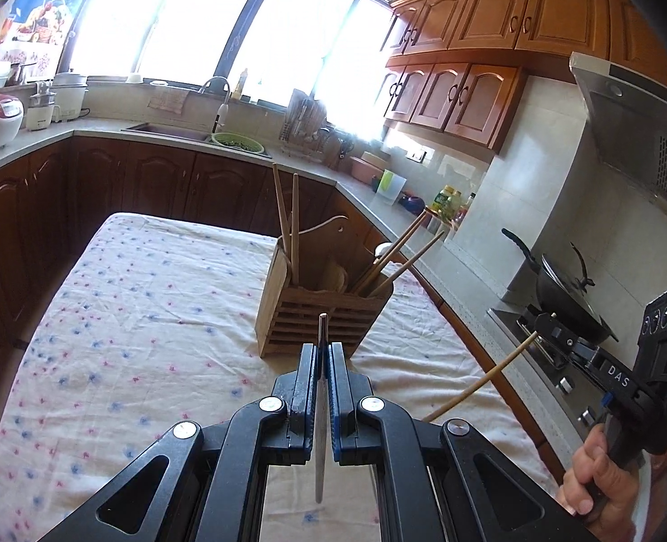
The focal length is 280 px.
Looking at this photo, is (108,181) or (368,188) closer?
(108,181)

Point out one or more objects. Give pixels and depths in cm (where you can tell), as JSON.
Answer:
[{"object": "thin metal utensil", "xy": [320, 435]}, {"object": "floral tablecloth", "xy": [152, 309], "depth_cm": 31.5}]

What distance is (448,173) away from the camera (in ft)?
4.623

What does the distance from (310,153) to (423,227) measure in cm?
85.2

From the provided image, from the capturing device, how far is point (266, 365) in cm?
32.9

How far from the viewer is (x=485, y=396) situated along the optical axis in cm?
43.1

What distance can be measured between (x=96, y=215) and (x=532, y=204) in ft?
6.200

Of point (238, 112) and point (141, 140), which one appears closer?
point (141, 140)

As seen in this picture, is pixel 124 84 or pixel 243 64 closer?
pixel 124 84

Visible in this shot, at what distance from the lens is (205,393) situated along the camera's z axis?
0.842ft

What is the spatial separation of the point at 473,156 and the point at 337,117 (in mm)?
1052

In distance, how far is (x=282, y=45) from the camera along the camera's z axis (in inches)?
56.60

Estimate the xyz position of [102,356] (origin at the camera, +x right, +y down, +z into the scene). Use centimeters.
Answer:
(-25.6, 9.3, 22.0)

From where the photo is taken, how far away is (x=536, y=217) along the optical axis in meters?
0.735

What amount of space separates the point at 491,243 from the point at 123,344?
41.92 inches

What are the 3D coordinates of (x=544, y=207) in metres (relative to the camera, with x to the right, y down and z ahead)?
(0.697, -0.214, 0.710)

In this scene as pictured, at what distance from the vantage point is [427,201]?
1529 mm

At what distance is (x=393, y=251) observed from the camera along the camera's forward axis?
0.373 m
